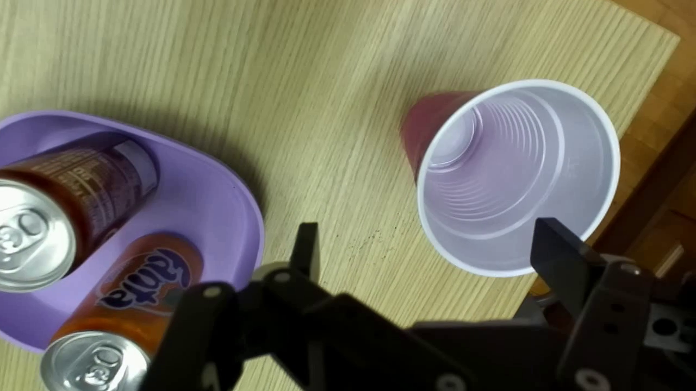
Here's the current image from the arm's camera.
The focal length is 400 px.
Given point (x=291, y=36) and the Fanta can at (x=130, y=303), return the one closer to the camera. Fanta can at (x=130, y=303)
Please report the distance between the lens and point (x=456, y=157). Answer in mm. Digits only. 283
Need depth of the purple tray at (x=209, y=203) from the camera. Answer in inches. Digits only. 11.4
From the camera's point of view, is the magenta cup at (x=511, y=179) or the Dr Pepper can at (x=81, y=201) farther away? magenta cup
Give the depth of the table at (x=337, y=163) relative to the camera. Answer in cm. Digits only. 29.1
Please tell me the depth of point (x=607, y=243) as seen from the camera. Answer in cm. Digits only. 116.2
